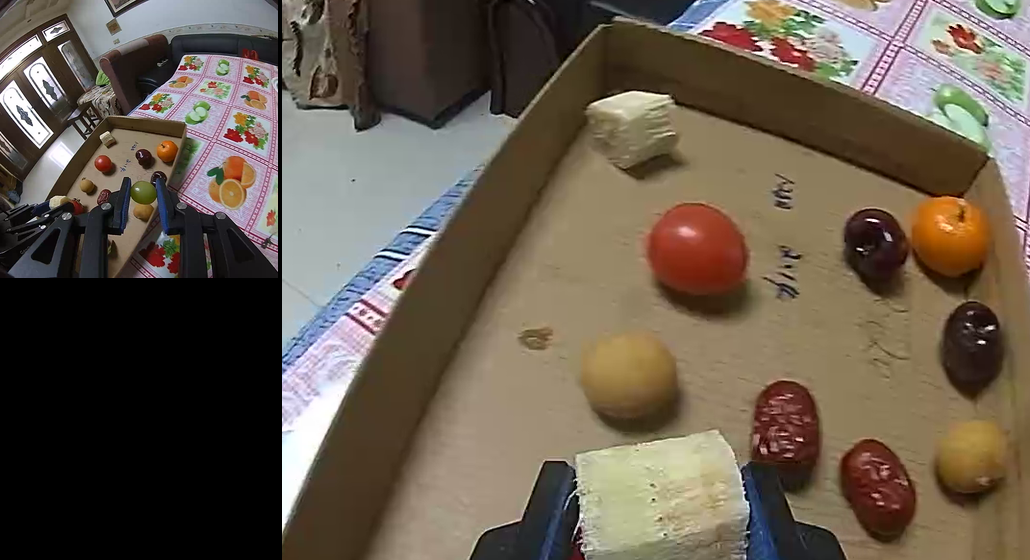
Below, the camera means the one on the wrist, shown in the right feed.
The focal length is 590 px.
Prompt: Which is at a greater distance from the camera, the shallow cardboard tray near <455, 312> or the pale sugarcane chunk near <662, 523>?
Response: shallow cardboard tray

Prompt: The tomato near <697, 249> less wide than 0.01 m? (yes/no)
Response: no

